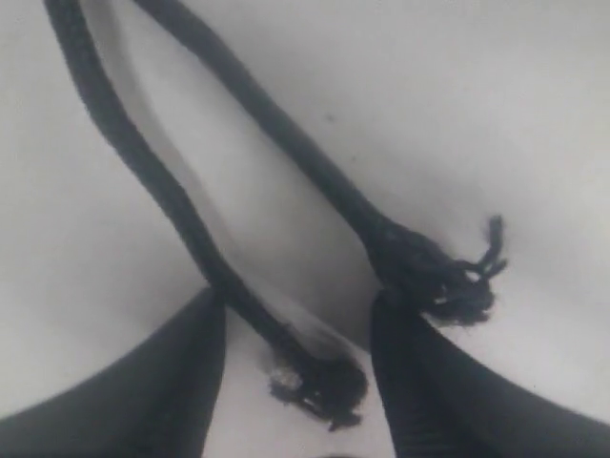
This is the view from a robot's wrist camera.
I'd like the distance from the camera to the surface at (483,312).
12.2cm
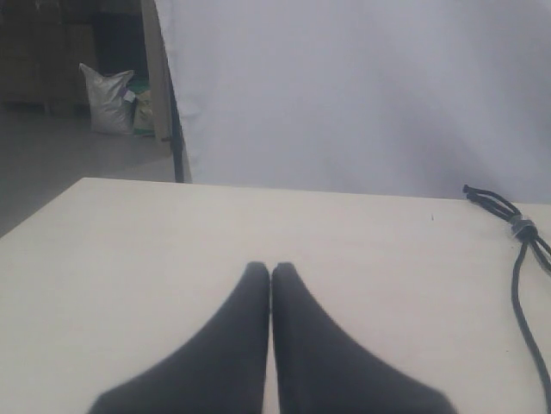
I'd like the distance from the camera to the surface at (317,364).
6.6cm
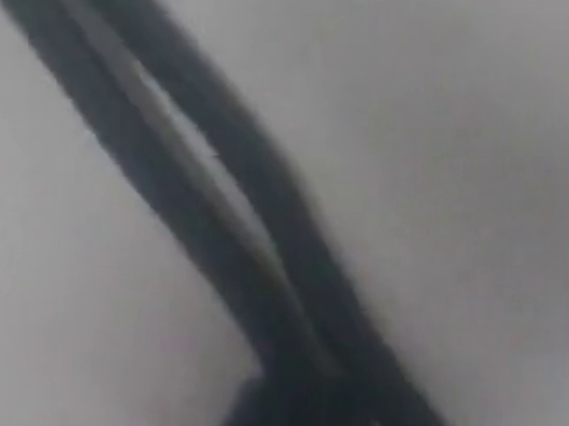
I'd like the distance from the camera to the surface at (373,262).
10.6cm
